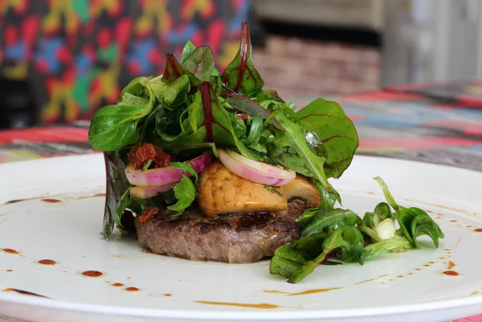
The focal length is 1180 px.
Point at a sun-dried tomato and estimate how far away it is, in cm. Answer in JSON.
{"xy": [149, 154], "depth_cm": 66.8}
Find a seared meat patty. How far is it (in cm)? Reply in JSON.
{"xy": [221, 233], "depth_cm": 64.8}
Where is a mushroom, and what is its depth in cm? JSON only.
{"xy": [235, 193], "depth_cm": 65.3}
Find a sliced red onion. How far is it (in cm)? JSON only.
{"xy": [165, 172], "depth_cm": 66.8}
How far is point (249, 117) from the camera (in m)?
0.67
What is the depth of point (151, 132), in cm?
68.6
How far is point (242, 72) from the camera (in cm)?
69.0
